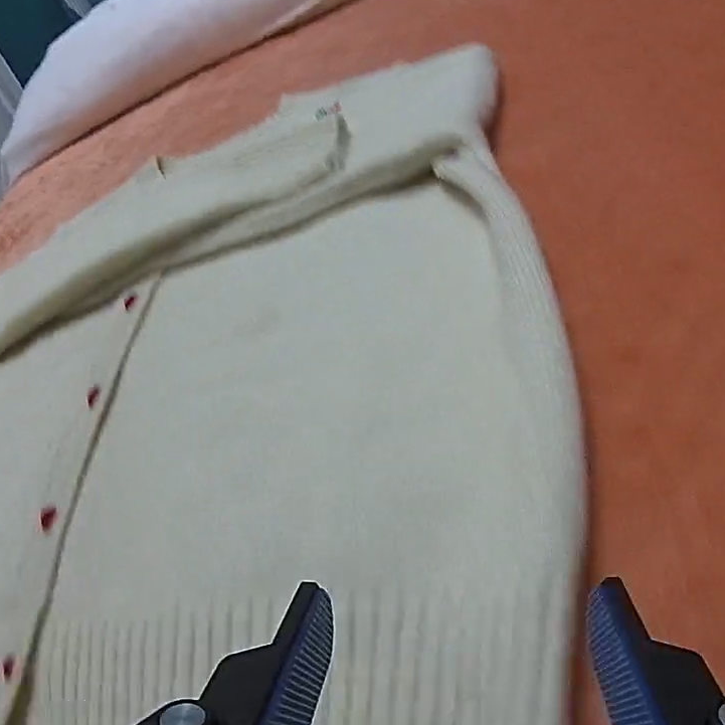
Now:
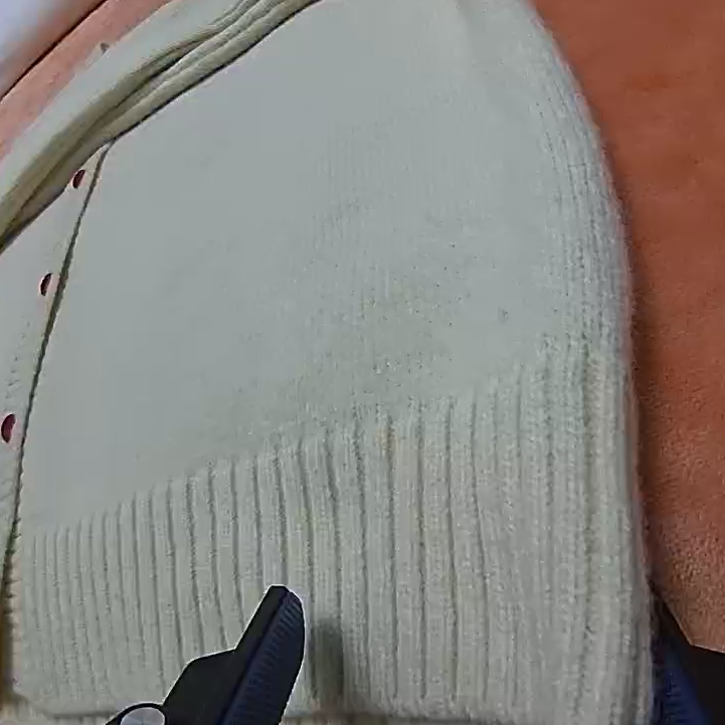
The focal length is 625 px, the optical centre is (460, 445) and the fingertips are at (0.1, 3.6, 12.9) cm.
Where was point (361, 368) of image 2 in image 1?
[378, 552]
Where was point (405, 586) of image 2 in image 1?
[400, 713]
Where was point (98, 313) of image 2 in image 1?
[145, 442]
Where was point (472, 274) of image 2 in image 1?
[471, 498]
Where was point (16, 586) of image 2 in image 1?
[43, 659]
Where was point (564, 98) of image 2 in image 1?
[558, 363]
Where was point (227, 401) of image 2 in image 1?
[263, 553]
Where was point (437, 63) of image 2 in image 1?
[466, 305]
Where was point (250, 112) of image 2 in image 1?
[302, 297]
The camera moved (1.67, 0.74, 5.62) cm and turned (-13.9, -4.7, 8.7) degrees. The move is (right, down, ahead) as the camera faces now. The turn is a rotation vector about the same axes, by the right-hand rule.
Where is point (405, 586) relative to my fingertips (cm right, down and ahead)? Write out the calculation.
In image 1: (400, 713)
Lens distortion: large, but it mostly cancels out here
Corrected for the turn = (400, 713) rotated by (13.9, 4.7, -8.7) degrees = (481, 549)
Parallax in x = 481 - 405 = 76 px
Pixels from centre = 481 - 460 = 21 px
Depth = (focal length × move right - pixels from centre × move ahead) / parallax = (625 × 1.67 - 21 × 5.62) / 76 = (1043.75 - 118.02) / 76 = 925.73 / 76 = 12.2 cm
Right of the camera = (x - centre x) × depth / focal length = (405 - 460) × 12.2 / 625 = -1.1 cm
Down from the camera = (y - centre y) × depth / focal length = (586 - 445) × 12.2 / 625 = 2.8 cm
From the fingertips = (right, down, depth) - fingertips = (-1.1, 2.8, 12.2) - (0.1, 3.6, 12.9) = (-1.2, -0.8, -0.7) cm
Would the fingertips close on that exact spot? maybe
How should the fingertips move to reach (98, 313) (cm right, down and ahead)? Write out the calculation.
In image 1: (145, 442)
Lens distortion: too large to triangulate
Depth by eye ≈ 21.7 cm
Right of the camera ≈ -14.6 cm
Down from the camera ≈ -5.3 cm
From the fingertips = (right, down, depth) - fingertips = (-14.6, -5.3, 21.7) - (0.1, 3.6, 12.9) = (-14.7, -8.9, 8.8) cm
Would the fingertips close on that exact spot? no
